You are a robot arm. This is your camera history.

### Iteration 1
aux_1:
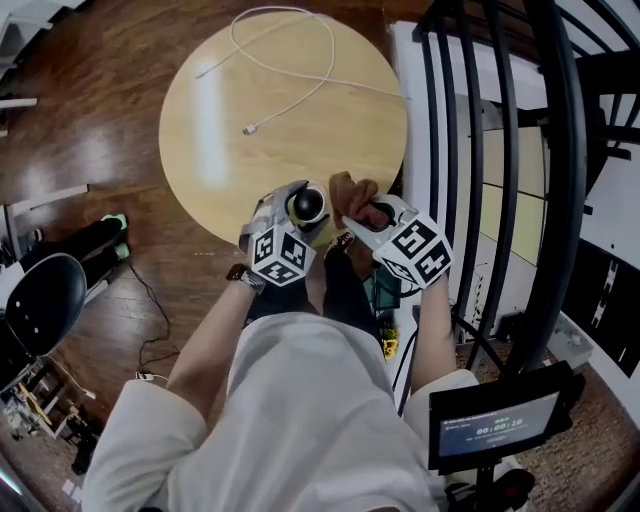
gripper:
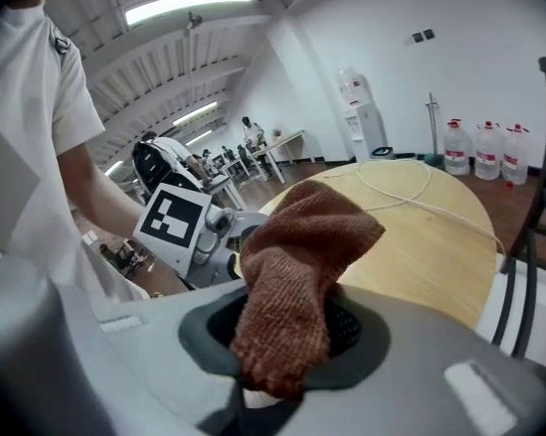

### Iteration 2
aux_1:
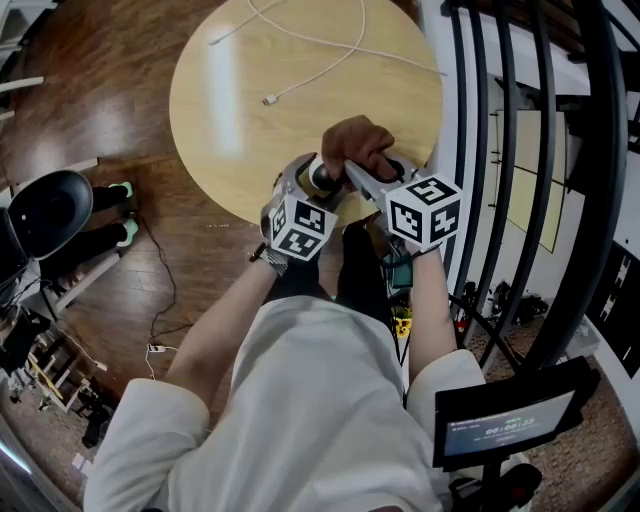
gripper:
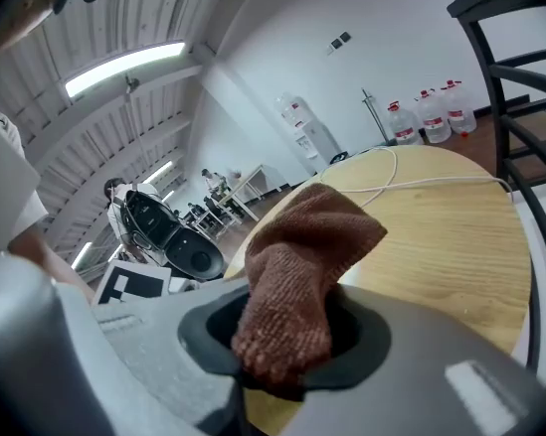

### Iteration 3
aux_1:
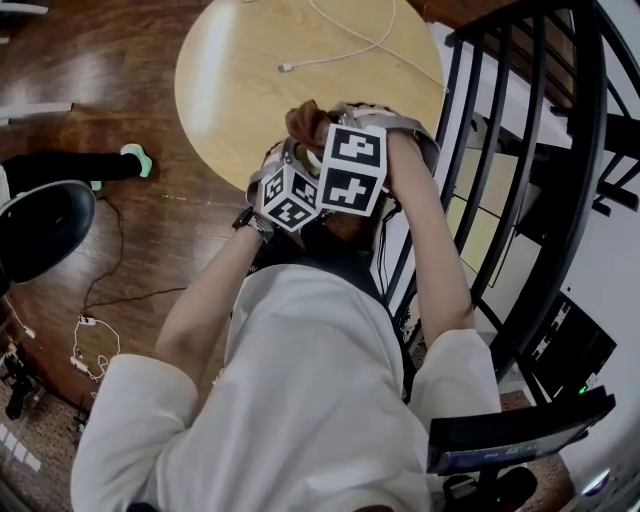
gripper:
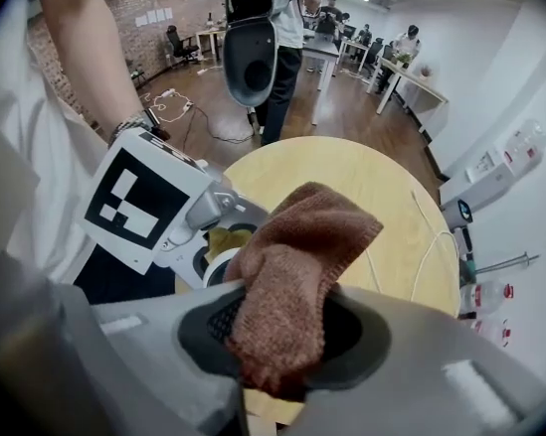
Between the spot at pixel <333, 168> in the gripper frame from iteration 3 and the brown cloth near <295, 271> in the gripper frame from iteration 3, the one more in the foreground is the brown cloth near <295, 271> in the gripper frame from iteration 3.
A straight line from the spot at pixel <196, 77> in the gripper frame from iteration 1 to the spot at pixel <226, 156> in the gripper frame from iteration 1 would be 259 centimetres long.
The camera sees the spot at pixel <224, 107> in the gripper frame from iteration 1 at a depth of 438 centimetres.
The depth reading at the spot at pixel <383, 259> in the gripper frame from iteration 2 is 16 centimetres.
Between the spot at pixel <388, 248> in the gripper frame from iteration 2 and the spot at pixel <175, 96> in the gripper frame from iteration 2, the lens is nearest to the spot at pixel <388, 248> in the gripper frame from iteration 2.
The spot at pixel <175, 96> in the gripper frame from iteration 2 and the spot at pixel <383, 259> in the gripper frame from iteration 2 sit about 407 centimetres from each other.
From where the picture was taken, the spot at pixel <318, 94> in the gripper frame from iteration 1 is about 181 centimetres away.
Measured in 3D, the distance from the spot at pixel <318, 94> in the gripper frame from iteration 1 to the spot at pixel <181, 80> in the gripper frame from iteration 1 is 300 centimetres.
